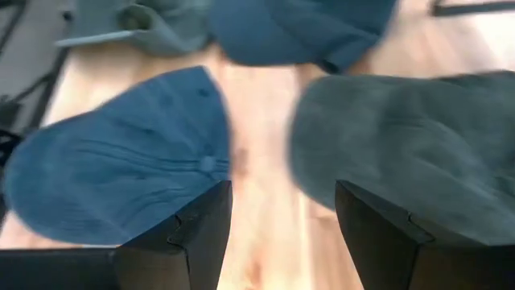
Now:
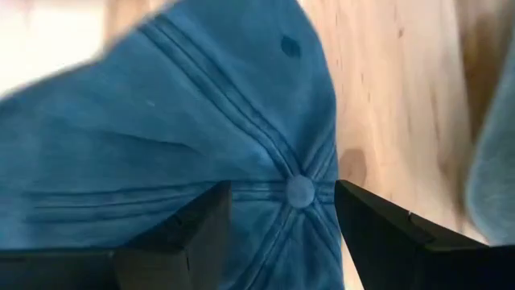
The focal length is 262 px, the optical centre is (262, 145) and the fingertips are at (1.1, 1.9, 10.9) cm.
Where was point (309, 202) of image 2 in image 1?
[211, 170]
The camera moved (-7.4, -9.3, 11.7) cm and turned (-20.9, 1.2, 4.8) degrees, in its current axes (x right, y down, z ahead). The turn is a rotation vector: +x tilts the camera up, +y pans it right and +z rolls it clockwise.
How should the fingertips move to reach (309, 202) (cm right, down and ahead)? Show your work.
Same point in image 1: (211, 170)
Lens distortion: small
Without the rotation = (211, 170) rotated by (20.9, -1.2, -4.8) degrees = (202, 77)
Shift in y = 77 - 202 = -125 px
Pixels from centre = 77 - 145 = -68 px
Depth = (focal length · move down - pixels from centre · move ahead) / shift = (262 · (-9.3) - (-68) · 11.7) / (-125) = (-2436.6 - (-795.6)) / (-125) = -1641 / (-125) = 13.1 cm
Right of the camera = (x - centre x) · depth / focal length = (309 - 262) · 13.1 / 262 = 2.3 cm
Down from the camera = (y - centre y) · depth / focal length = (202 - 145) · 13.1 / 262 = 2.8 cm
Offset = (right, down, depth) - fingertips = (2.3, 2.8, 13.1) - (1.1, 1.9, 10.9) = (1.2, 0.9, 2.2) cm
Between the fingers? no
